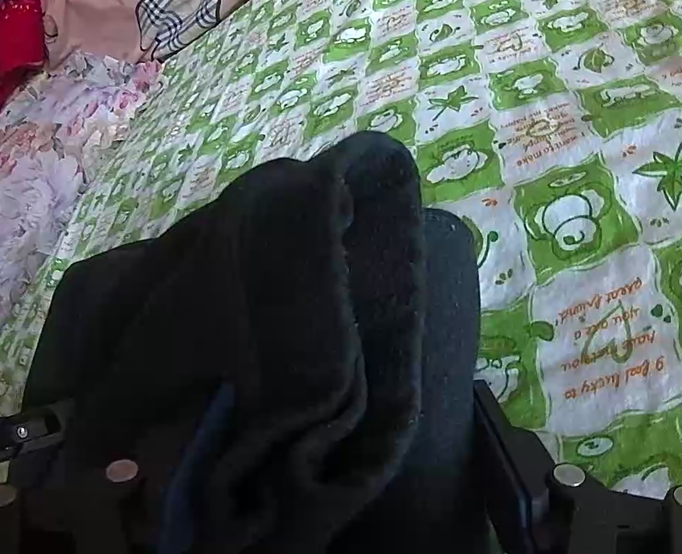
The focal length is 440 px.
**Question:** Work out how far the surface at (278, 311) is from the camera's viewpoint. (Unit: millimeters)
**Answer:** 105 millimeters

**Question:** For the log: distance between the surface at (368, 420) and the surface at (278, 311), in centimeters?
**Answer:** 3.4 centimeters

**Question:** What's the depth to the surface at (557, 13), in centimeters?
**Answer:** 21.1 centimeters

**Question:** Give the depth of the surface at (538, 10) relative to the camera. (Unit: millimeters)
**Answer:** 223 millimeters

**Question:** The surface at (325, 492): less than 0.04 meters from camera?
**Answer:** no

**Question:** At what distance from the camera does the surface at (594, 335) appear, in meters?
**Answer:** 0.111 meters

